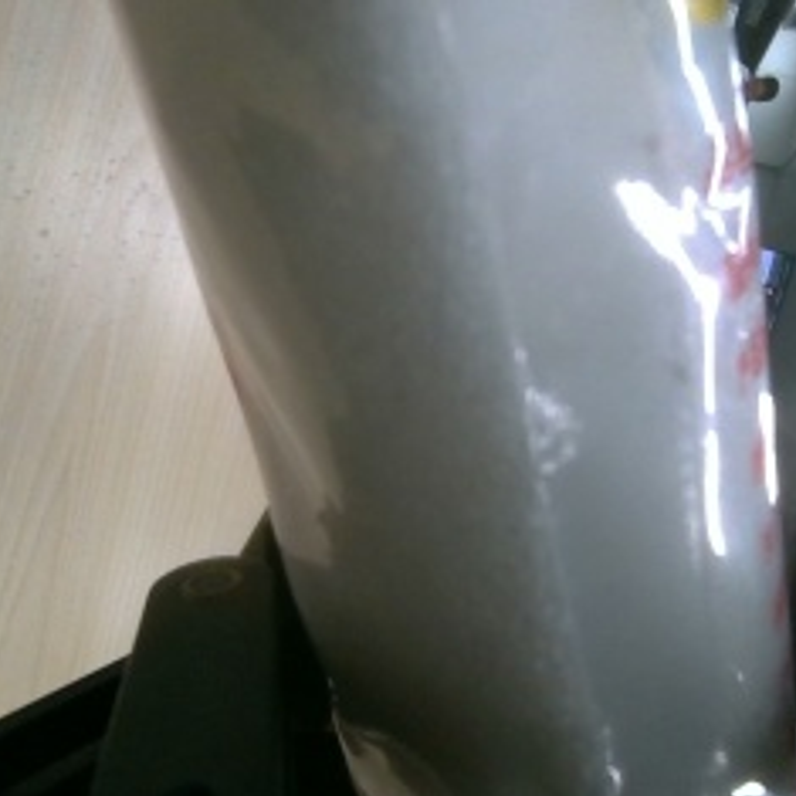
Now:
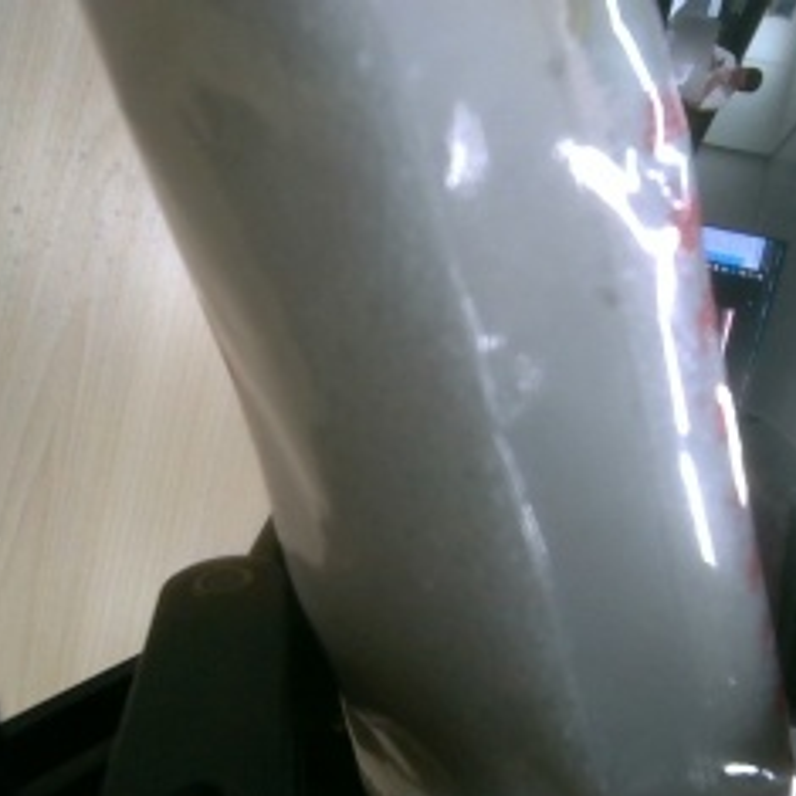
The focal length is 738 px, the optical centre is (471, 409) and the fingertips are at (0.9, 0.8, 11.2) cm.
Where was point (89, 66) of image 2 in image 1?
[121, 87]
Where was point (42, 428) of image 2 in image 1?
[61, 448]
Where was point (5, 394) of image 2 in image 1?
[26, 416]
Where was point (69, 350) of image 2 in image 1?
[90, 371]
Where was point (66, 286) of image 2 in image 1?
[89, 307]
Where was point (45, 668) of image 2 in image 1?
[56, 680]
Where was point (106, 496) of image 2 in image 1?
[121, 513]
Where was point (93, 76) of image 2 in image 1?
[123, 97]
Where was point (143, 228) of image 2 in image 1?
[166, 247]
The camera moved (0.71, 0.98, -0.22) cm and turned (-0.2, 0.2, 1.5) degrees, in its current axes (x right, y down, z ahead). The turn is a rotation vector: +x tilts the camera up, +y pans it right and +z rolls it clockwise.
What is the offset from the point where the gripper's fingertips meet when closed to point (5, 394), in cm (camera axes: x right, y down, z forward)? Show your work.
Match in image 1: (26, 416)
Lens distortion: small
Without the rotation = (26, 416) rotated by (0.2, -0.2, -1.5) degrees = (23, 425)
Parallax in y = 425 - 394 = 31 px
Pixels from centre = 425 - 409 = 16 px
Depth = (focal length * move down - pixels from centre * move ahead) / parallax = (738 * 0.98 - 16 * (-0.22)) / 31 = (723.24 - (-3.52)) / 31 = 726.76 / 31 = 23.4 cm
Right of the camera: about -14.9 cm
Down from the camera: about -0.5 cm
Offset = (right, down, depth) - fingertips = (-14.9, -0.5, 23.4) - (0.9, 0.8, 11.2) = (-15.8, -1.3, 12.2) cm
If I closed now, would that point be between the fingertips? no
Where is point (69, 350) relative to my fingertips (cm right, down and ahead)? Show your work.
Match in image 1: (90, 371)
Lens distortion: small
Without the rotation = (90, 371) rotated by (0.2, -0.2, -1.5) degrees = (86, 378)
Parallax in y = 378 - 350 = 28 px
Pixels from centre = 378 - 409 = -31 px
Depth = (focal length * move down - pixels from centre * move ahead) / parallax = (738 * 0.98 - (-31) * (-0.22)) / 28 = (723.24 - 6.82) / 28 = 716.42 / 28 = 25.6 cm
Right of the camera: about -14.1 cm
Down from the camera: about -2.1 cm
Offset = (right, down, depth) - fingertips = (-14.1, -2.1, 25.6) - (0.9, 0.8, 11.2) = (-15.0, -2.9, 14.4) cm
If I closed now, would that point be between the fingertips? no
